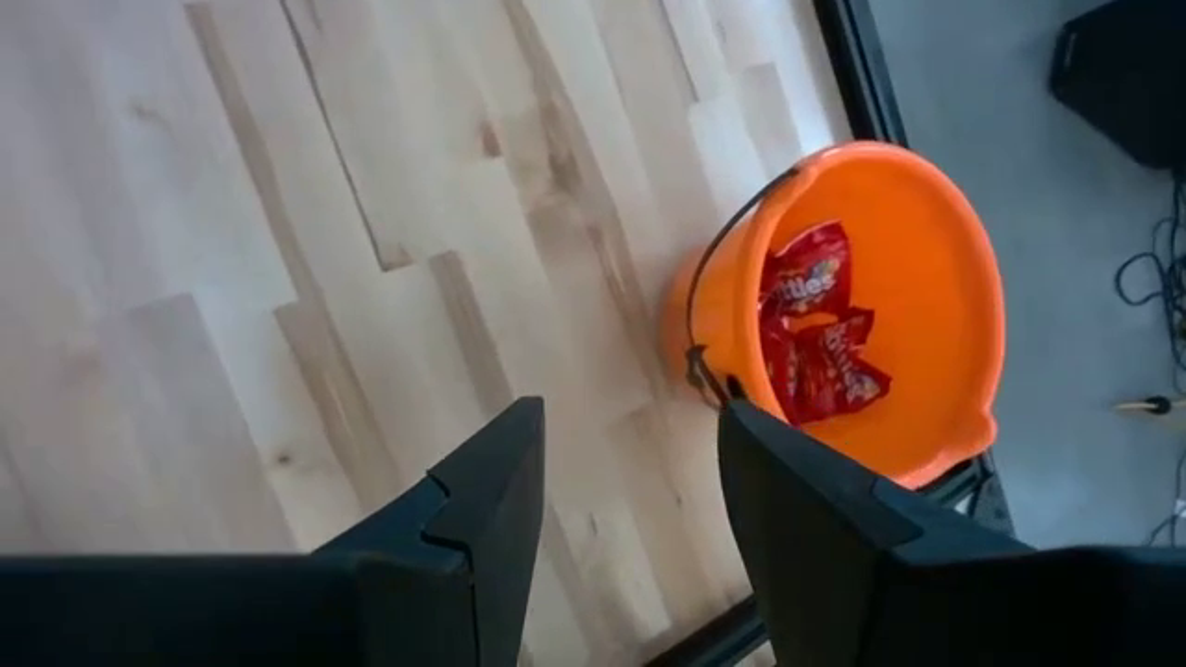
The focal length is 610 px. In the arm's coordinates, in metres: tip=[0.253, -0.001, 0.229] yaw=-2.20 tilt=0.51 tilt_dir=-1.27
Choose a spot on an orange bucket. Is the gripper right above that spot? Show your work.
Orange bucket: pixel (929, 278)
Going straight down, the gripper lands at: (471, 380)
Error right in the image ~ 0.241 m
Error up in the image ~ 0.058 m
Image right, in the arm's axes = (cos(yaw), sin(yaw)) = (cos(-2.20), sin(-2.20)) = (-0.589, -0.808)
Image up, in the arm's axes = (-sin(yaw), cos(yaw)) = (0.808, -0.589)
Move = error right * image right + error up * image up = 0.241 * (-0.589, -0.808) + 0.058 * (0.808, -0.589) = (-0.095, -0.229) m
Goal = tip + move = (0.253, -0.001) + (-0.095, -0.229) = (0.158, -0.230) m
Distance to move = sqrt((-0.095)**2 + (-0.229)**2) = 0.248 m
Lined up (within 0.02 m)? 0.248 >= 0.02, so no
